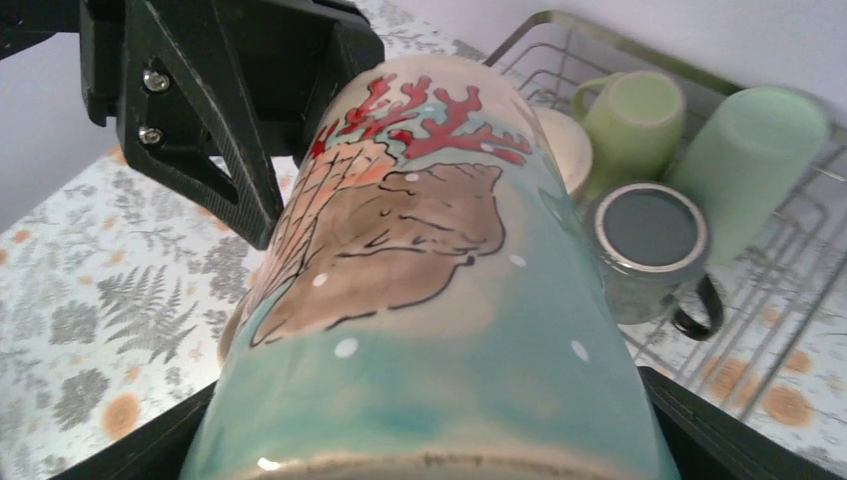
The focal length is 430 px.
Could you estimate how far the cream cup seen at <567, 150> is from the fingertips of the gripper?
Options: 0.286 metres | 0.169 metres
-> 0.286 metres
Quick one: in the hand's frame, is the pale green cup seen at <749, 160> up or down from the tool line, and how far? (Unit: metres)
-> Up 0.004 metres.
How much should the claw move across and up or down to aim at the pale green mug seen at <631, 118>?
Options: left 0.146 metres, up 0.019 metres | right 0.146 metres, up 0.019 metres
-> right 0.146 metres, up 0.019 metres
How much do the fingers need to go left or right to get in line with the upside-down dark grey-green mug seen at <646, 240>?
Options: right 0.145 metres | left 0.145 metres
-> right 0.145 metres
Along the viewing direction, how far away is the pale green cup seen at <749, 160>?
Options: 0.155 metres | 0.270 metres
-> 0.270 metres
To center the gripper on the pale green cup seen at <749, 160>, go left or right?
Options: left | right
-> right
